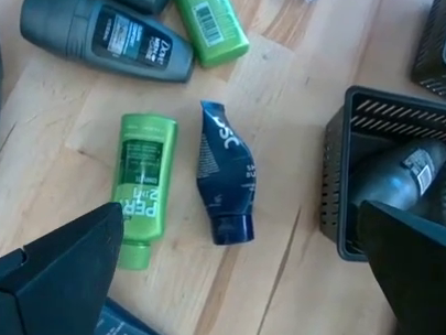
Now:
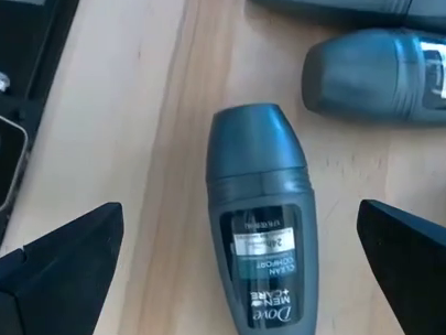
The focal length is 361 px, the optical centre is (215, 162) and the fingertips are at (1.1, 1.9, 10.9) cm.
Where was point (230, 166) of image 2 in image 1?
out of view
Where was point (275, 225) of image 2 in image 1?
out of view
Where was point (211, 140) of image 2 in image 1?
out of view
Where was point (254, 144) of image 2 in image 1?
out of view
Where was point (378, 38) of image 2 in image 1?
out of view
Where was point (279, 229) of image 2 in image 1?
out of view
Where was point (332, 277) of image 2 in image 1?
[15, 162]
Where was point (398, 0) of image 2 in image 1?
out of view
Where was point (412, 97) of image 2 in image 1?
[81, 42]
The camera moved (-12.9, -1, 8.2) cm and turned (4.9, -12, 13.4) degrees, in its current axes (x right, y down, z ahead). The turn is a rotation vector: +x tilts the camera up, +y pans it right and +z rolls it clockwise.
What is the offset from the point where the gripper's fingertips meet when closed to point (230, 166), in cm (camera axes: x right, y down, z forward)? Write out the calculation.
Same point in image 1: out of view, so can't triangulate
Estimated depth ≈ 14.6 cm
Right of the camera = (x − centre x) × depth / focal length = (230 − 215) × 14.6 / 361 = 0.6 cm
Down from the camera = (y − centre y) × depth / focal length = (166 − 162) × 14.6 / 361 = 0.2 cm
From the fingertips = (right, down, depth) − fingertips = (0.6, 0.2, 14.6) − (1.1, 1.9, 10.9) = (-0.5, -1.7, 3.7) cm
Would the fingertips close on that exact spot? no
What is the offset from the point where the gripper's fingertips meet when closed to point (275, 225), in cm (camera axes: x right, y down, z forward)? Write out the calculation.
Same point in image 1: out of view, so can't triangulate
Estimated depth ≈ 14.1 cm
Right of the camera = (x − centre x) × depth / focal length = (275 − 215) × 14.1 / 361 = 2.3 cm
Down from the camera = (y − centre y) × depth / focal length = (225 − 162) × 14.1 / 361 = 2.5 cm
From the fingertips = (right, down, depth) − fingertips = (2.3, 2.5, 14.1) − (1.1, 1.9, 10.9) = (1.2, 0.6, 3.2) cm
Would the fingertips close on that exact spot? no
